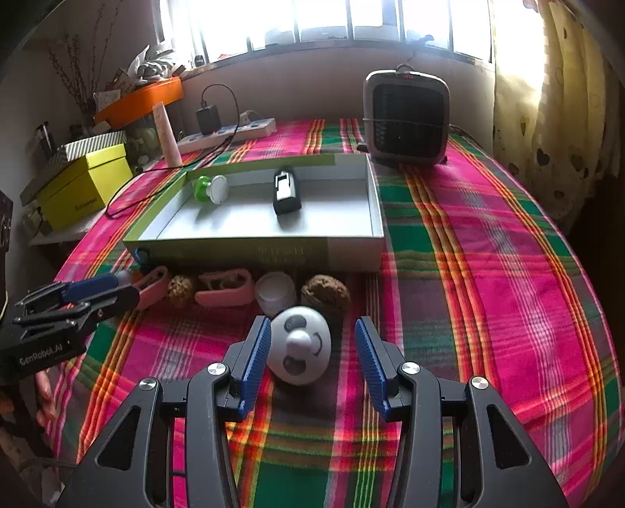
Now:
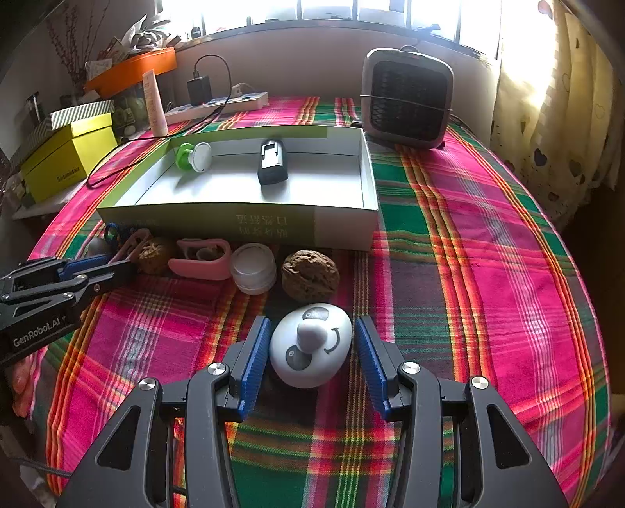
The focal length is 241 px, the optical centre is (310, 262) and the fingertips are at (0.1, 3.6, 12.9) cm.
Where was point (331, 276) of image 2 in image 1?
[341, 298]
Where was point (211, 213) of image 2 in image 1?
[233, 246]
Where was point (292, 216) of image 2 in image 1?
[308, 245]
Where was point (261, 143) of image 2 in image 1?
[273, 174]
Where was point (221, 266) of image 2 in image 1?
[244, 293]
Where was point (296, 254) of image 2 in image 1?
[313, 279]
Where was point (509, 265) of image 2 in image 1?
[511, 272]
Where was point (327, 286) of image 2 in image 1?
[337, 306]
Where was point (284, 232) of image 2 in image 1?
[301, 260]
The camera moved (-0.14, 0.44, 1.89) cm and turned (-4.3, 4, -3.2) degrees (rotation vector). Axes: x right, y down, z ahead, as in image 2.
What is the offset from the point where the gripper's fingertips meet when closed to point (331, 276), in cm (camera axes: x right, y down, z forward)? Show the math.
In image 1: (341, 298)
Lens distortion: small
With the camera's turn undone = (341, 298) rotated by (4.3, -4, 3.2) degrees = (322, 281)
Parallax in x = 322 − 331 = -9 px, too small to triangulate
Depth by eye ≈ 12.5 cm
Right of the camera = (x − centre x) × depth ÷ focal length = (331 − 310) × 12.5 ÷ 241 = 1.1 cm
Down from the camera = (y − centre y) × depth ÷ focal length = (276 − 262) × 12.5 ÷ 241 = 0.7 cm
From the fingertips = (right, down, depth) − fingertips = (1.1, 0.7, 12.5) − (0.1, 3.6, 12.9) = (1.0, -2.9, -0.4) cm
Is that point where the fingertips would close? no
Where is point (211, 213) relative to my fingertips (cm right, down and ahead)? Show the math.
In image 1: (233, 246)
Lens distortion: small
With the camera's turn undone = (233, 246) rotated by (4.3, -4, 3.2) degrees = (215, 222)
Parallax in y = 222 − 213 = 9 px, too small to triangulate
Depth by eye ≈ 14.5 cm
Right of the camera ≈ -6.4 cm
Down from the camera ≈ -3.1 cm
From the fingertips = (right, down, depth) − fingertips = (-6.4, -3.1, 14.5) − (0.1, 3.6, 12.9) = (-6.5, -6.7, 1.6) cm
Is that point where the fingertips would close? no
